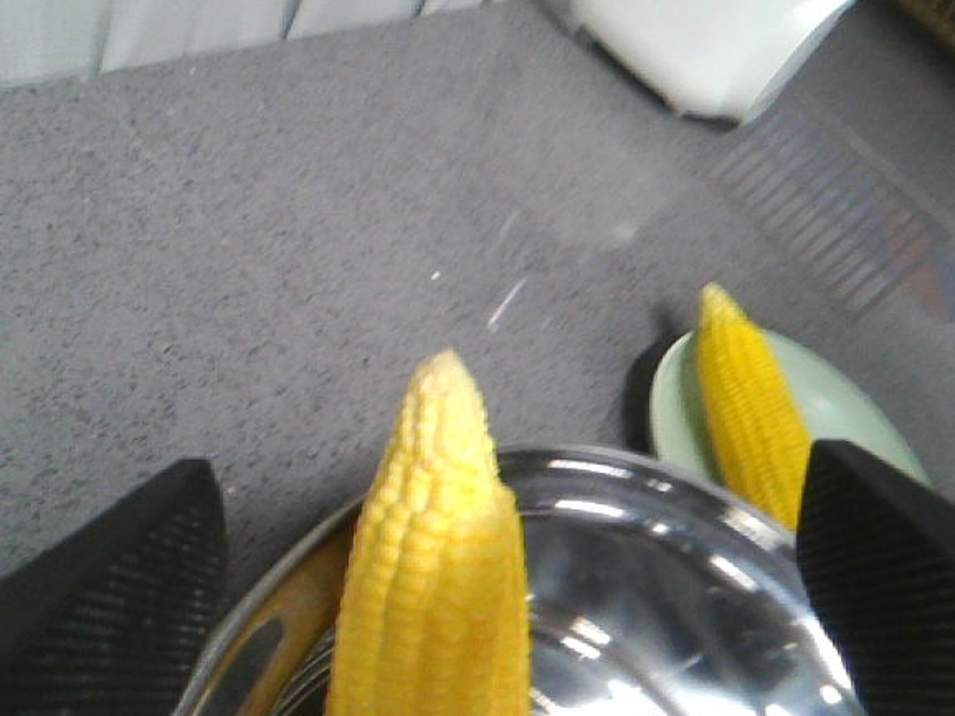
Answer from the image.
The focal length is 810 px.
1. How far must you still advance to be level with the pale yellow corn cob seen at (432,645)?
~1.2 in
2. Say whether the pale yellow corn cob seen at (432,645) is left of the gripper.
Yep
